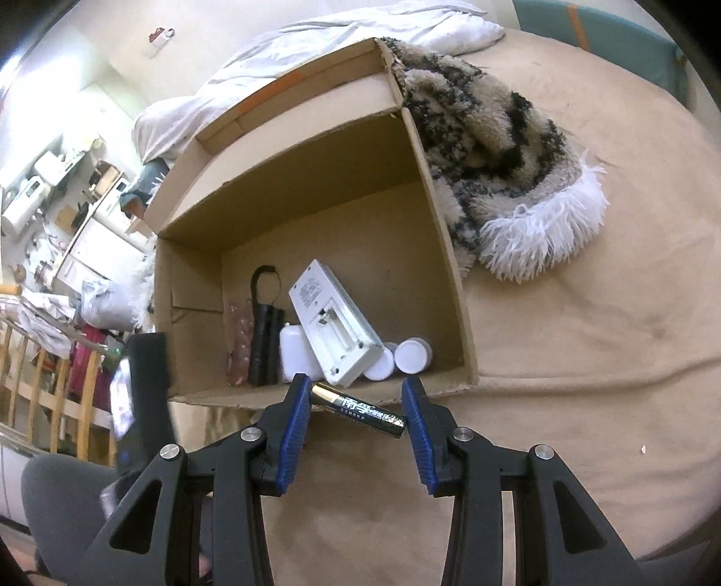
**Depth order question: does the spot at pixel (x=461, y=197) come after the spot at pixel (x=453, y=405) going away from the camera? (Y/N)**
Y

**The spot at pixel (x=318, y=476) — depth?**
8.5 inches

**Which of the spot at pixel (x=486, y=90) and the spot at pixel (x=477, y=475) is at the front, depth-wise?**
the spot at pixel (x=477, y=475)

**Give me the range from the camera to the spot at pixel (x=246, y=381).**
11.5 inches

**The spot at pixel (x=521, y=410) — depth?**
6.9 inches

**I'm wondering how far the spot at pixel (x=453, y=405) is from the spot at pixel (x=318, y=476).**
5.2 inches

